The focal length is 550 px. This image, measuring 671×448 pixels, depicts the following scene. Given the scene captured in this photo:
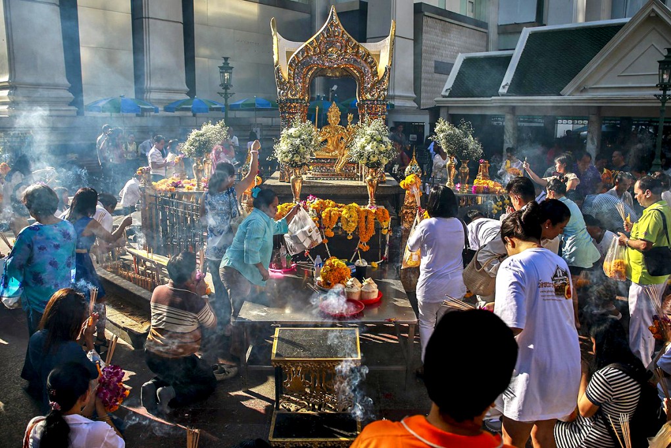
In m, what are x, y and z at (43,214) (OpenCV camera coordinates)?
(-2.57, -0.08, 4.81)

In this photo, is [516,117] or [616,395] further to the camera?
[516,117]

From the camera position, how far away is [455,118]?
1836 cm

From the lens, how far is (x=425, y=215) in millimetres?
7809

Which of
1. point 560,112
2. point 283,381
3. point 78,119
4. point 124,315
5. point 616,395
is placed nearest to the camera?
point 616,395

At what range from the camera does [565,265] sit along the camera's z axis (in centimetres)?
340

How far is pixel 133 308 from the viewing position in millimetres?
7086

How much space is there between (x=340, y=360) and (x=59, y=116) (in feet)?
51.2

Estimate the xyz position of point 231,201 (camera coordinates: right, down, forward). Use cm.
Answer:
(-130, -28, 686)

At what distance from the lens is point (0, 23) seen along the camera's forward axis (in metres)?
16.1

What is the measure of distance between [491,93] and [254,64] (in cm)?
1271

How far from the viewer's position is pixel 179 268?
480 centimetres

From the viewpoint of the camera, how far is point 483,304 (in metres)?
5.01

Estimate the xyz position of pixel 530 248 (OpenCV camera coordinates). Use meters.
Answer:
(1.22, 0.15, 3.42)

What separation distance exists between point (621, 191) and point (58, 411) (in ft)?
26.4

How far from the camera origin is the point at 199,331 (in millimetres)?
5043

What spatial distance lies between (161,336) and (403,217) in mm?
4414

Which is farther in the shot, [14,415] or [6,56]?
[6,56]

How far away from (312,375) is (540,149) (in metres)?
13.3

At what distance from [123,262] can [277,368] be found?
4535 millimetres

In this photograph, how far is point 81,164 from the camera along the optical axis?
52.3 ft

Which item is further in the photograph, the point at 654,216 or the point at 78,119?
the point at 78,119

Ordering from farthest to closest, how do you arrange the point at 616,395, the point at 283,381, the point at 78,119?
the point at 78,119, the point at 283,381, the point at 616,395
